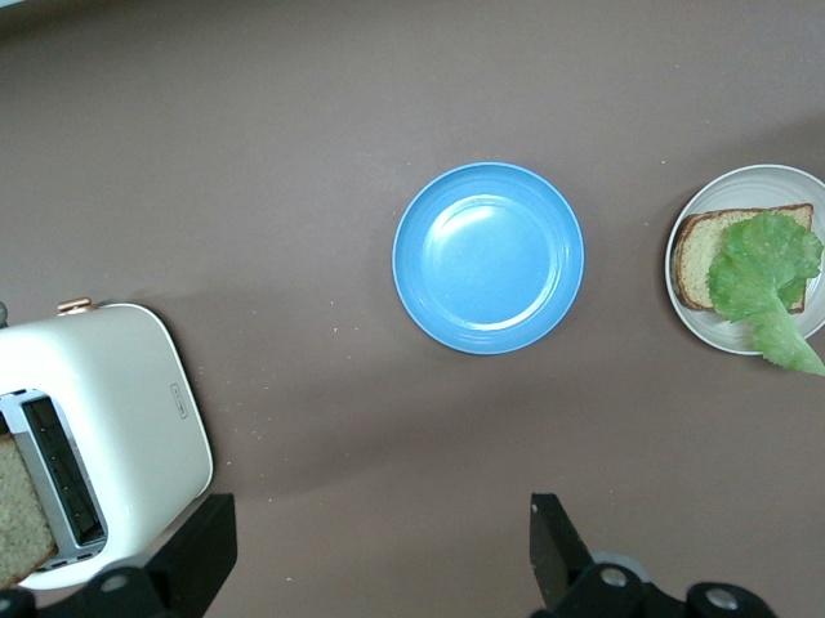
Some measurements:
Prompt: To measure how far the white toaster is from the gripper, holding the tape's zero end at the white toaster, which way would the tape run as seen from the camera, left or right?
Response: right

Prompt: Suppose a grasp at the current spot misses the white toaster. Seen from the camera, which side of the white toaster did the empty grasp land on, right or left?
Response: right

